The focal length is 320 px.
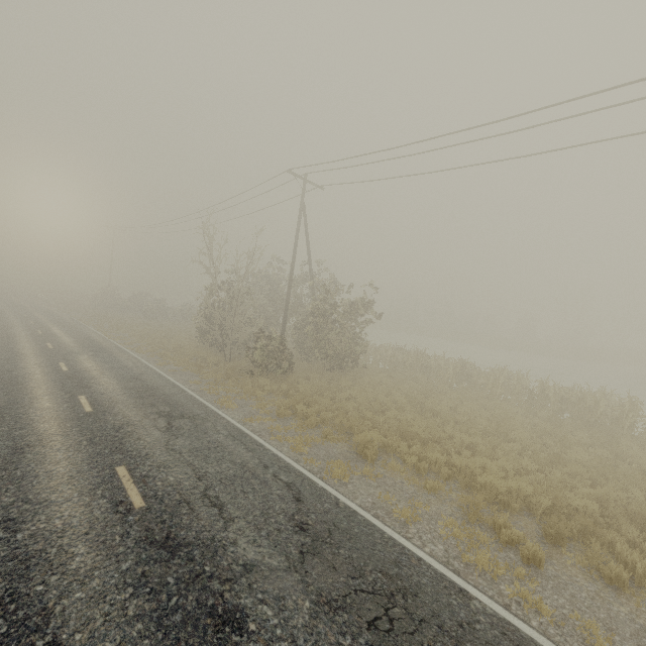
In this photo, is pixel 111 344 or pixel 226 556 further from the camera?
pixel 111 344

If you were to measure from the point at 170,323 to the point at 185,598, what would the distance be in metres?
33.6

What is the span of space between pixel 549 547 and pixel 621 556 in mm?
1161

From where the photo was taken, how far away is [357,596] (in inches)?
190

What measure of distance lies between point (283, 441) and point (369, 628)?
615cm

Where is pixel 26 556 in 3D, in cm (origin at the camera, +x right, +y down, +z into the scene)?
(-454, 358, 495)

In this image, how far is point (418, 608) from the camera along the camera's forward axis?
475 cm

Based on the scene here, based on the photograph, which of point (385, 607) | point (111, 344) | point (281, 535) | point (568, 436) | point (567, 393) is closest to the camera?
point (385, 607)

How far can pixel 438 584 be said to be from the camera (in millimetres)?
5234

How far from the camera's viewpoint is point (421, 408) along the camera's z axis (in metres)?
15.4

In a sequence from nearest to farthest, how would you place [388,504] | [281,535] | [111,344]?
[281,535] → [388,504] → [111,344]

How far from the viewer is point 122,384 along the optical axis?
1353cm

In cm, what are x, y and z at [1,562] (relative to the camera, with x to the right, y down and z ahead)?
(-480, 358, 482)

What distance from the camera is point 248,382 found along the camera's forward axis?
52.8ft

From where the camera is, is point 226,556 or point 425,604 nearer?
point 425,604

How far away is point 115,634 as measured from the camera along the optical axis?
13.0 ft

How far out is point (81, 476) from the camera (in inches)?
276

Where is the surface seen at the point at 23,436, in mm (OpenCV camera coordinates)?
(-7890, 2994, 8516)

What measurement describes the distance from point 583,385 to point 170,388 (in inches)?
1168

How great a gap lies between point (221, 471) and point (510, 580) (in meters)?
6.16

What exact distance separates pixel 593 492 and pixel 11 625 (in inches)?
458
